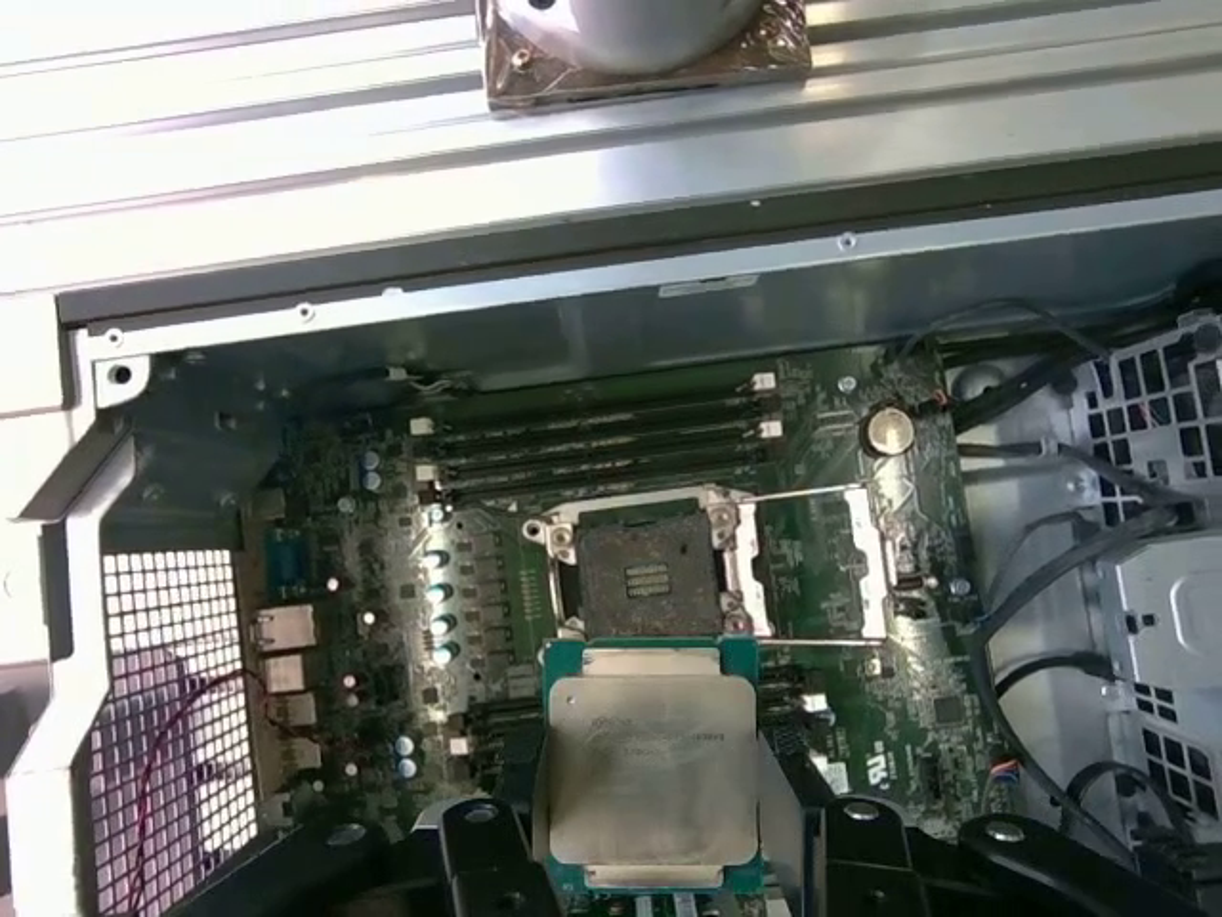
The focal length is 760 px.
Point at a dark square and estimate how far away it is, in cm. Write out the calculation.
Pixel: (646, 574)
Edge pixels: (580, 584), (715, 573)
Span in the image = sqrt((715 - 580)^2 + (584 - 573)^2) = 135 px
Physical span ≈ 5.8 cm
Depth = focal length * physical span / span in the image = 760 * 5.8 / 135 = 32.7 cm
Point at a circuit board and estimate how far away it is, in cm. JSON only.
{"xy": [396, 520], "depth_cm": 33.6}
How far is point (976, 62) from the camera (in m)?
0.199
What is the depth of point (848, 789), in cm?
32.2
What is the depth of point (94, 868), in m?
0.195
